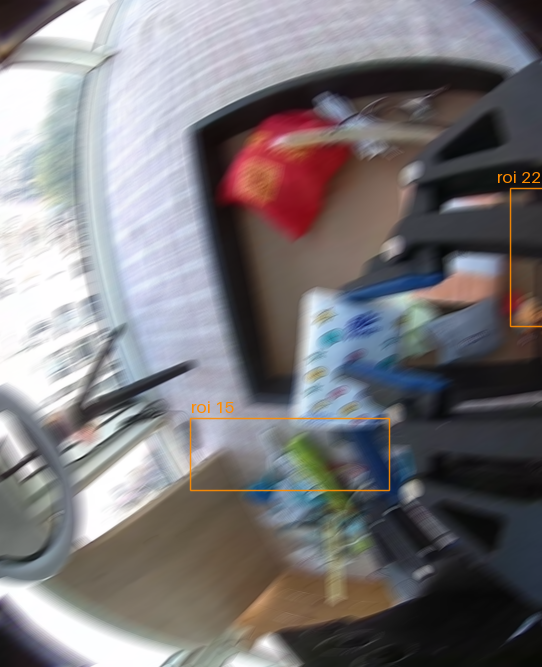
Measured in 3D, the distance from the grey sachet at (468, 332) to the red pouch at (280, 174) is 211 mm.
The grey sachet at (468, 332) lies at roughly 179 mm from the camera.
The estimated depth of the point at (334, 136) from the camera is 160 mm.
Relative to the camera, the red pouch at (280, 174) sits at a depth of 188 mm.
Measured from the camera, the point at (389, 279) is 81 mm away.
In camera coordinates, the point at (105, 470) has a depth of 296 mm.
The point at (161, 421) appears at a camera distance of 426 mm.
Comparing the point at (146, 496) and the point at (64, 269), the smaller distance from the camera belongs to the point at (64, 269).
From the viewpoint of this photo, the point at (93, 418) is 272 mm away.
